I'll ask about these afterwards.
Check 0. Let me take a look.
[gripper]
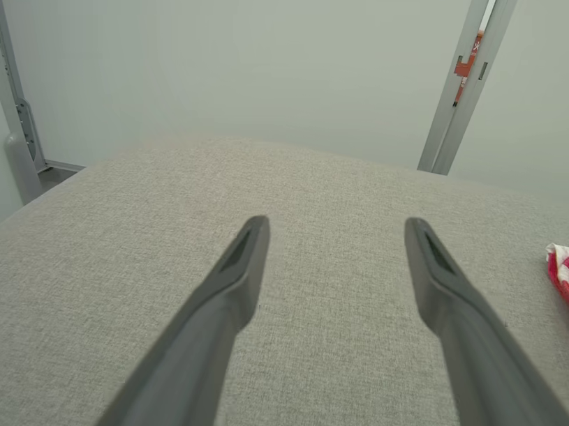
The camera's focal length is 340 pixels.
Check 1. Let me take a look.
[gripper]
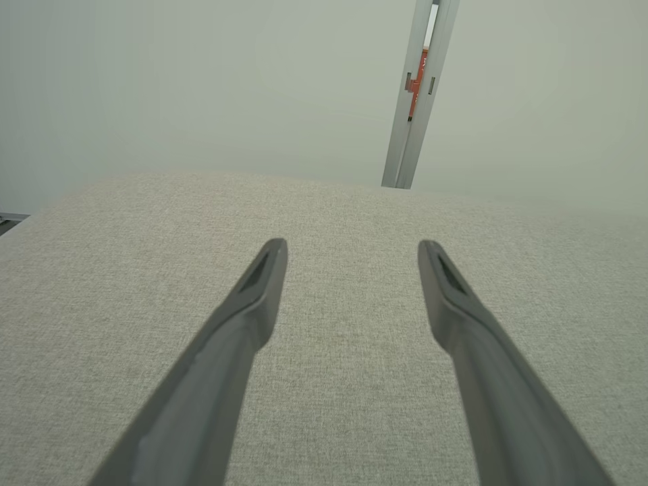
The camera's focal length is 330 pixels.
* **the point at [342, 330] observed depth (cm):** 24.4
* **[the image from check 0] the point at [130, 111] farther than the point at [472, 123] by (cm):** 15.5
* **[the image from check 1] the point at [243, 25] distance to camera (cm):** 62.3
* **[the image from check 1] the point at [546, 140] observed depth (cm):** 73.3
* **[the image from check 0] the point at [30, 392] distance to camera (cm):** 19.3
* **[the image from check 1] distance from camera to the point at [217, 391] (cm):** 6.4
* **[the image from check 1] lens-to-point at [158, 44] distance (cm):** 64.3
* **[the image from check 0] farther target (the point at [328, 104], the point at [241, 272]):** point at [328, 104]
